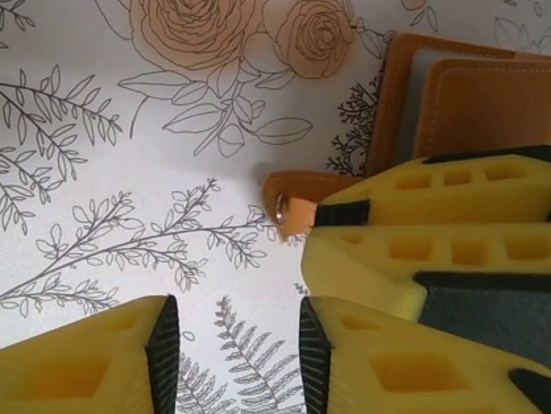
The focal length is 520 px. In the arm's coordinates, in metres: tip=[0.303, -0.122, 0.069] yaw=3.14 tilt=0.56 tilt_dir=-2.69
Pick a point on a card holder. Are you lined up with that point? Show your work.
Card holder: at (489, 98)
Spot straight below the gripper: (136, 219)
Error right in the image: about 0.109 m
Error up in the image: about 0.028 m
Image right, in the arm's axes = (cos(yaw), sin(yaw)) = (cos(3.14), sin(3.14)) = (-1.000, 0.002)
Image up, in the arm's axes = (-sin(yaw), cos(yaw)) = (-0.002, -1.000)
Move = error right * image right + error up * image up = 0.109 * (-1.000, 0.002) + 0.028 * (-0.002, -1.000) = (-0.109, -0.028) m
New position = tip + move = (0.303, -0.122) + (-0.109, -0.028) = (0.194, -0.150) m
Distance to move = sqrt((-0.109)^2 + (-0.028)^2) = 0.113 m
Lined up (within 0.02 m)? 0.113 >= 0.02, so no
